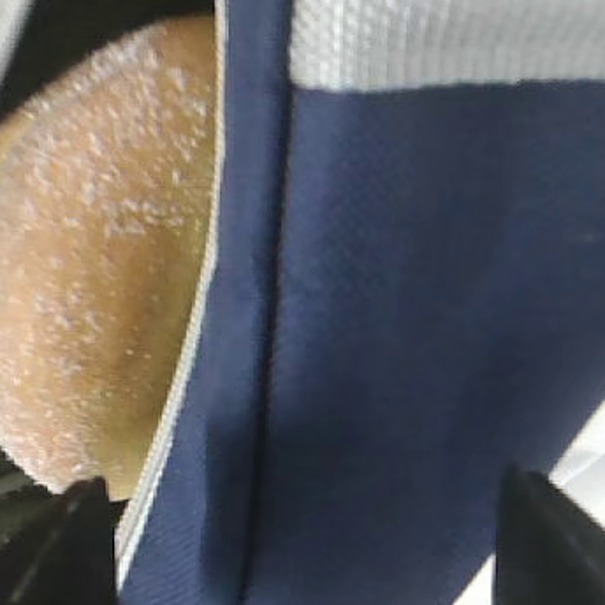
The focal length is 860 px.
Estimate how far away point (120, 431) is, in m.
0.17
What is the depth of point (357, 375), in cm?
11.3
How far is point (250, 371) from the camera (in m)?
0.11
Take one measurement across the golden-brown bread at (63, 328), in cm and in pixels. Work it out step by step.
Physical span ≈ 8.6 cm
Edges: (42, 482), (102, 50)
Apparent span = √((102 − 42)² + (482 − 50)²) = 436 px
